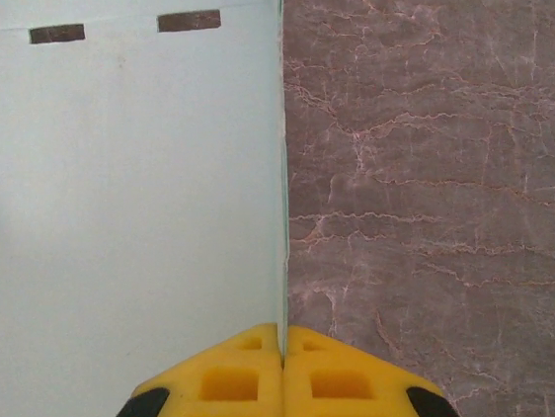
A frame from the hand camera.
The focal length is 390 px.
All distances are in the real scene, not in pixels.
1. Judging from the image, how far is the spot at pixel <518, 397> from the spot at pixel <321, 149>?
14.4cm
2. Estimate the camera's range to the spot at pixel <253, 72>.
16.7cm
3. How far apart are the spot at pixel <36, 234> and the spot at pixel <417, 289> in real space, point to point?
15.6cm
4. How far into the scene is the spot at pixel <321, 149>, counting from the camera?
17.7cm
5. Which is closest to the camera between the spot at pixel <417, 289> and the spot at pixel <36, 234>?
the spot at pixel <36, 234>
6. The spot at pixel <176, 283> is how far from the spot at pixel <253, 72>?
9.3cm
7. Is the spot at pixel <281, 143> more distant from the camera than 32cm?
no
